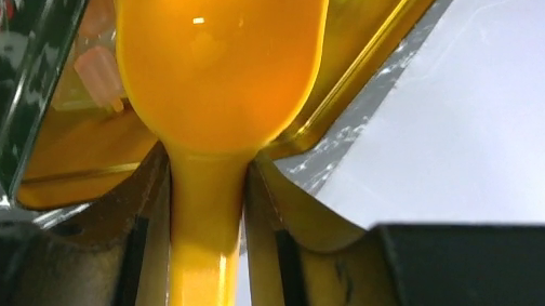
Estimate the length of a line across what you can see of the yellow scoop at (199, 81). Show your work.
True size ≈ 5.0 cm
Opposite edges: (121, 72), (307, 95)
Size in pixels = √((307 − 121)² + (95 − 72)²) = 187 px
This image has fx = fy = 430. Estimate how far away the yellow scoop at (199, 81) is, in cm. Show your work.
Depth = focal length × true size ÷ size in pixels = 430 × 5.0 ÷ 187 = 11.5 cm
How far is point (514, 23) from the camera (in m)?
0.445
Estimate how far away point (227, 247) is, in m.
0.118
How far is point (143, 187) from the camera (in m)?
0.102
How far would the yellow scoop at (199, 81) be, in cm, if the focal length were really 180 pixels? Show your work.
Depth = focal length × true size ÷ size in pixels = 180 × 5.0 ÷ 187 = 4.8 cm
